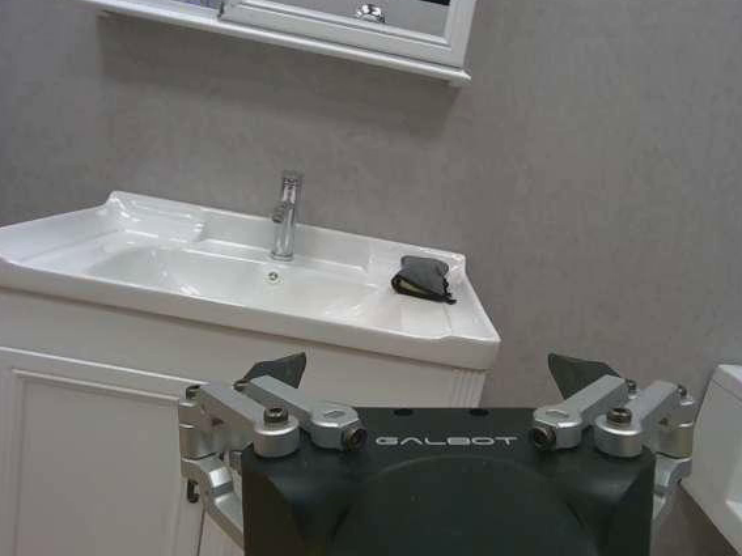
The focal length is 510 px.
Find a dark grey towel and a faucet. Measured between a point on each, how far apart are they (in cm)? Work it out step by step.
Dark grey towel: at (419, 278), depth: about 102.6 cm
Faucet: at (283, 216), depth: about 103.4 cm
Gap in the image plane: about 30.1 cm
Depth gap = 103.4 - 102.6 = 0.8 cm
Total distance = sqrt(gap in the image plane^2 + depth gap^2) = sqrt(30.1^2 + 0.8^2) = 30.1 cm
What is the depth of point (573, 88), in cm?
112.0
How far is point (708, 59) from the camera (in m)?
1.113
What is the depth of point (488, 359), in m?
0.733
